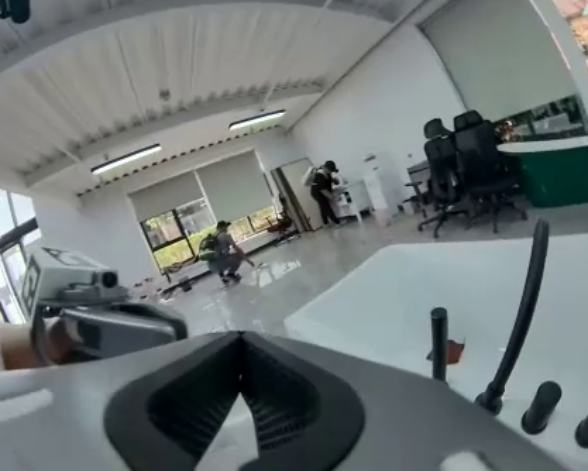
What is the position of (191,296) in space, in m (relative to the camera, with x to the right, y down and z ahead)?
(-1.792, 1.124, 3.388)

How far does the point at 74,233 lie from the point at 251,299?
3817 mm

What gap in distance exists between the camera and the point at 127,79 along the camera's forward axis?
143.7 cm

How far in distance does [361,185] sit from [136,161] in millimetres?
4478

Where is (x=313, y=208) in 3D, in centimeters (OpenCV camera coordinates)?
(45.8, -62.3, 486.1)

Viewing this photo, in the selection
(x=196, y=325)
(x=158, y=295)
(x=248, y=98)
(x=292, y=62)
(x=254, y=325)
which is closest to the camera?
(x=254, y=325)

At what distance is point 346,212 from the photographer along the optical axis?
4.490 meters

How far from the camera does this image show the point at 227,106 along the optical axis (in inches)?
113.73

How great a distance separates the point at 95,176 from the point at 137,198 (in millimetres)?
992

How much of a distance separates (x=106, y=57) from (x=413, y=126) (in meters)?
3.935

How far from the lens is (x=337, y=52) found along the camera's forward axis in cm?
279.3

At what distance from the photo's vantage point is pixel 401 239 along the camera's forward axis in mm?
2619

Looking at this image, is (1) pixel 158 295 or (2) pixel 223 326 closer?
(2) pixel 223 326

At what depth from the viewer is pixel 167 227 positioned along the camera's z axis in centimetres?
394.9

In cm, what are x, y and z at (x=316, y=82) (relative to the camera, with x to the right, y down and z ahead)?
(55.1, -290.8, 358.4)

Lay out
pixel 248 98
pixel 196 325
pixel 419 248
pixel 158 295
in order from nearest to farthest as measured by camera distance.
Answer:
pixel 419 248 → pixel 196 325 → pixel 248 98 → pixel 158 295

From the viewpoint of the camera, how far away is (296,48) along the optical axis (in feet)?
7.710

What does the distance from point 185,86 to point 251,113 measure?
5.582 feet

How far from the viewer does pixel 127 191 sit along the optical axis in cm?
351.0

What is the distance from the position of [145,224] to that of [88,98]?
9.707 ft

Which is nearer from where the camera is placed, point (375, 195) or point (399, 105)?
point (399, 105)

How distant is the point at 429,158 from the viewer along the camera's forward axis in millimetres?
1936
